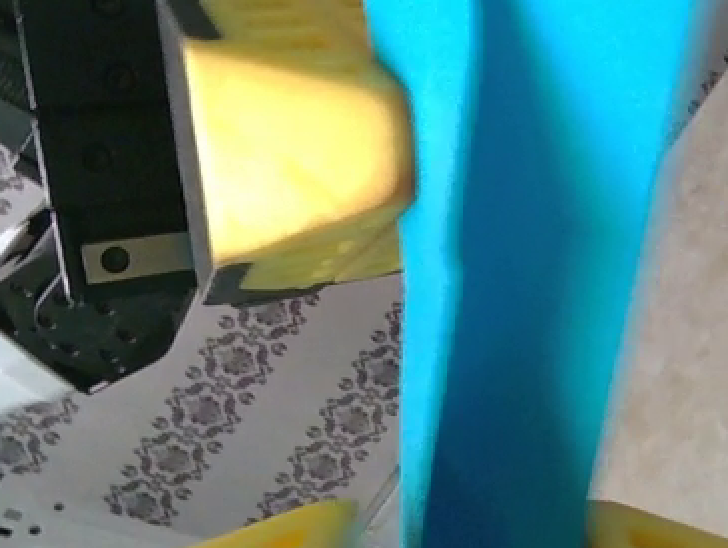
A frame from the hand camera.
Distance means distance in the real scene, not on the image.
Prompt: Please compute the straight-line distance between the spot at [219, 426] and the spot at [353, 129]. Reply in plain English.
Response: The spot at [219, 426] and the spot at [353, 129] sit about 28.7 inches from each other.

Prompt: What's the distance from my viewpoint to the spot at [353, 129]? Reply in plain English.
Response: From the viewpoint of this photo, the spot at [353, 129] is 4.0 inches away.

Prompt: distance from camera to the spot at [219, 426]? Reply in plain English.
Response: The estimated depth of the spot at [219, 426] from the camera is 31.4 inches.

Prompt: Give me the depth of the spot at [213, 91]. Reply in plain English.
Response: In camera coordinates, the spot at [213, 91] has a depth of 4.3 inches.

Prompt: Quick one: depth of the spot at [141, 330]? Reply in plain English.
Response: The distance between the lens and the spot at [141, 330] is 11.4 inches.

